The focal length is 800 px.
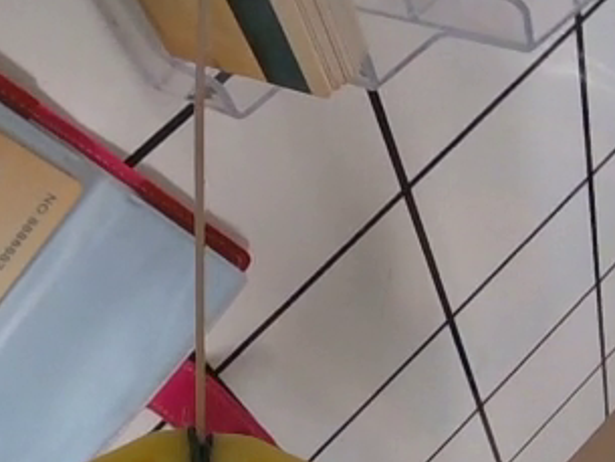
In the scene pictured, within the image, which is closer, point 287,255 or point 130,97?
point 130,97

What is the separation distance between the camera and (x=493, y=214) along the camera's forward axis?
0.362 m

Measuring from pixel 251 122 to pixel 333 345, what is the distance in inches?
4.91

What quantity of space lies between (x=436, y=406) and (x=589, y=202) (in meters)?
0.128

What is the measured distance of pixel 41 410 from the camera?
8.60 inches

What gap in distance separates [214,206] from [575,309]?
0.991ft

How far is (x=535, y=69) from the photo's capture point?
32.6cm

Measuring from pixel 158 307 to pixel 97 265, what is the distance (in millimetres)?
27

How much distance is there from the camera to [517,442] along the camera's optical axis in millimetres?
531

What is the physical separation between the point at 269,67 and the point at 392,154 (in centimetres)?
12.3

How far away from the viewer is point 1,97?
0.170 metres

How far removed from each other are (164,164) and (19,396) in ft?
0.245

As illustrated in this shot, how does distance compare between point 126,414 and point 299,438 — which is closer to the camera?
point 126,414

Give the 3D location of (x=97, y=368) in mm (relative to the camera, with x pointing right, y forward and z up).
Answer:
(-60, 224, -39)

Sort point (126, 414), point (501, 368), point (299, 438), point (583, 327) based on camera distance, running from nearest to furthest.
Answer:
1. point (126, 414)
2. point (299, 438)
3. point (501, 368)
4. point (583, 327)

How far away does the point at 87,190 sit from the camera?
0.638 ft

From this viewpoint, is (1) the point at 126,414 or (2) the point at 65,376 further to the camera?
(1) the point at 126,414

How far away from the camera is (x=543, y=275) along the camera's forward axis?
429mm

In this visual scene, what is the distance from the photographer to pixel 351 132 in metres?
0.269

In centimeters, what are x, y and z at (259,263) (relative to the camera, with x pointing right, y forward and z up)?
(-1.7, 27.0, -1.1)

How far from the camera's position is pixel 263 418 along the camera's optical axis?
0.321 metres

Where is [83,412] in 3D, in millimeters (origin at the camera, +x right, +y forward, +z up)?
(-66, 230, -53)

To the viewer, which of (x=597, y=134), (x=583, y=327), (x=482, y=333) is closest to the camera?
(x=597, y=134)
